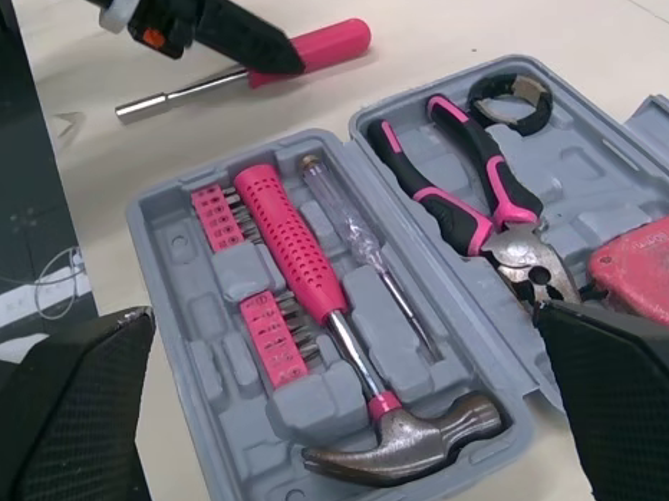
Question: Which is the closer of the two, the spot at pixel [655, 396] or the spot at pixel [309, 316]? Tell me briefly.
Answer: Looks like the spot at pixel [655, 396].

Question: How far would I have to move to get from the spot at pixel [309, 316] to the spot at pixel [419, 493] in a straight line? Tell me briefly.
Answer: ~9.0 cm

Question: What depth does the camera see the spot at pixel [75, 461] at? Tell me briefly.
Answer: About 6.5 cm.

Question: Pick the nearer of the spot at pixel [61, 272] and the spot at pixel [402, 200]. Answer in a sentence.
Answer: It's the spot at pixel [402, 200].

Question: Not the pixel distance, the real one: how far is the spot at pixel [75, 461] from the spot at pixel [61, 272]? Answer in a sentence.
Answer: They're about 129.4 cm apart.

